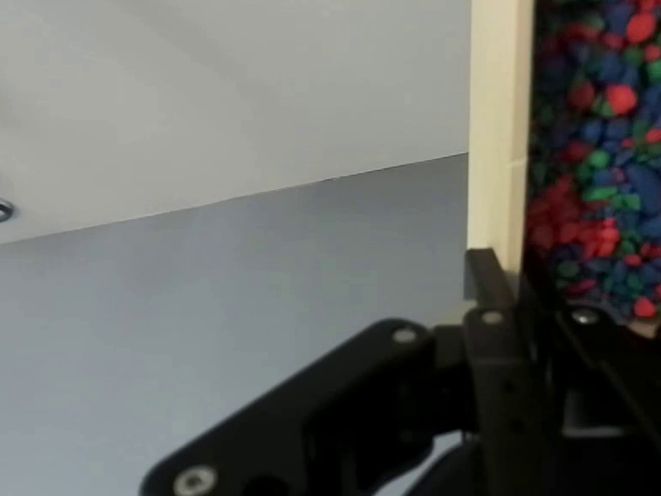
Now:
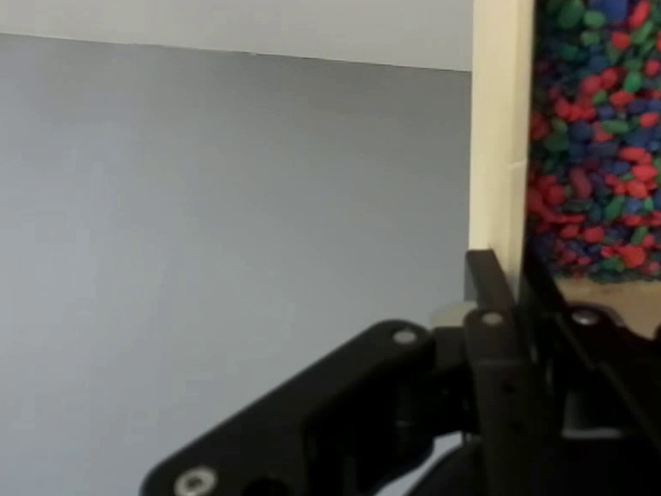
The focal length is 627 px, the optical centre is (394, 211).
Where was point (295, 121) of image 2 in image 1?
[395, 228]
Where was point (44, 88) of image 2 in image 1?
[140, 264]
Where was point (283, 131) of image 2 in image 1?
[384, 241]
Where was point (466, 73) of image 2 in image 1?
hidden
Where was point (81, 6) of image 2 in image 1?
[172, 172]
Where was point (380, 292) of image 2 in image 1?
hidden
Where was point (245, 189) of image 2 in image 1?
[355, 308]
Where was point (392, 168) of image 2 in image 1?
hidden
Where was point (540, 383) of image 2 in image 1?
on the gripper
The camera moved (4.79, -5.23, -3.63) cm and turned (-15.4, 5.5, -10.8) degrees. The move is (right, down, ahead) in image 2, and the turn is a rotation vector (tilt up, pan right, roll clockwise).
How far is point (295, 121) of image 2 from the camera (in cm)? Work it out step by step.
Match in image 1: (395, 228)
Lens distortion: small
Corrected for the turn = (395, 228) rotated by (15.4, -5.5, 10.8) degrees = (347, 51)
Shift in y = 51 - 121 = -70 px
Pixels from centre = 51 - 211 = -160 px
Depth = (focal length · move down - pixels from centre · move ahead) / shift = (627 · (-5.23) - (-160) · (-3.63)) / (-70) = (-3279.21 - 580.8) / (-70) = -3860.01 / (-70) = 55.1 cm
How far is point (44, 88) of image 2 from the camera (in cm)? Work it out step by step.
Match in image 1: (140, 264)
Lens distortion: small
Corrected for the turn = (140, 264) rotated by (15.4, -5.5, 10.8) degrees = (70, 35)
Shift in y = 35 - 88 = -53 px
Pixels from centre = 35 - 211 = -176 px
Depth = (focal length · move down - pixels from centre · move ahead) / shift = (627 · (-5.23) - (-176) · (-3.63)) / (-53) = (-3279.21 - 638.88) / (-53) = -3918.09 / (-53) = 73.9 cm
